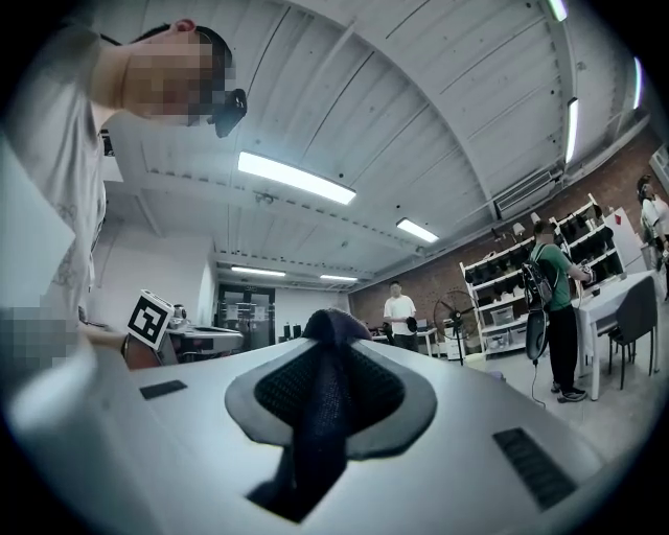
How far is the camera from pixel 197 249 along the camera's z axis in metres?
2.415

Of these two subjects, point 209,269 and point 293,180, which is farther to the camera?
point 209,269

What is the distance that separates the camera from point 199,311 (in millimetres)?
2190

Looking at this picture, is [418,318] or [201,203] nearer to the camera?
[201,203]

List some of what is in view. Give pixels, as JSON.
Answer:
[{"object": "cloth", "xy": [319, 417]}]

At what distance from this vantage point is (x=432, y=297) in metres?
3.813

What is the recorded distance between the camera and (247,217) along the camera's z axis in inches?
93.96

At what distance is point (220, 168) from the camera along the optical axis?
1.483m

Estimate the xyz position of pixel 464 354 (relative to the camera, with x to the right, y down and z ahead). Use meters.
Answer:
(2.752, 1.898, 2.502)

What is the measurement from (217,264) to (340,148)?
161.18 inches

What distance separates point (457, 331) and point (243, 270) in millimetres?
4252

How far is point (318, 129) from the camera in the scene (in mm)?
1288

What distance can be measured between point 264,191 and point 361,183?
4.299ft

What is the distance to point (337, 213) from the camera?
8.401 feet

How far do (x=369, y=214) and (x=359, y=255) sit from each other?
5.619ft

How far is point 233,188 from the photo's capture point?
1.789 m

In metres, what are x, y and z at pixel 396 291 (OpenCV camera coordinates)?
(1.120, 0.472, 2.678)
